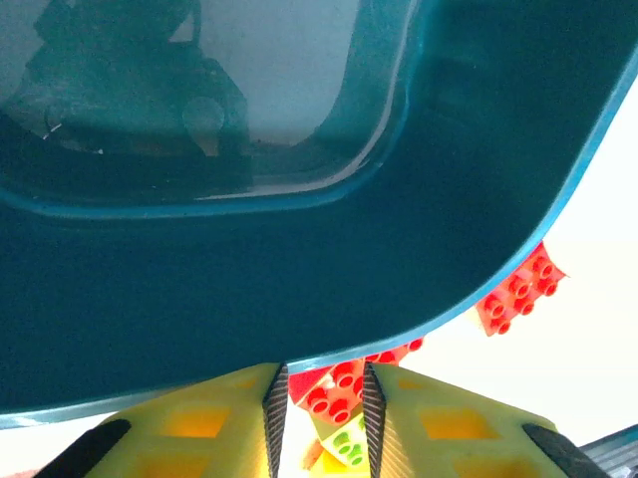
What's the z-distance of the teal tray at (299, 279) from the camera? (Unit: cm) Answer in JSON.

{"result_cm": 11.6}

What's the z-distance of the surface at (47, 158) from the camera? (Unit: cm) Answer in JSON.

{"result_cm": 10.5}

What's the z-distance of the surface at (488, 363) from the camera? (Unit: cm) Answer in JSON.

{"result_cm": 25.4}

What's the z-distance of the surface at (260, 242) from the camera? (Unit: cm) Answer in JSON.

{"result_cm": 12.4}

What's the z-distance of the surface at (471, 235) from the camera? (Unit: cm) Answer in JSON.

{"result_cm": 11.3}

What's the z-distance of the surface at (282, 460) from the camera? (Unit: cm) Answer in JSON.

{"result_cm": 21.3}

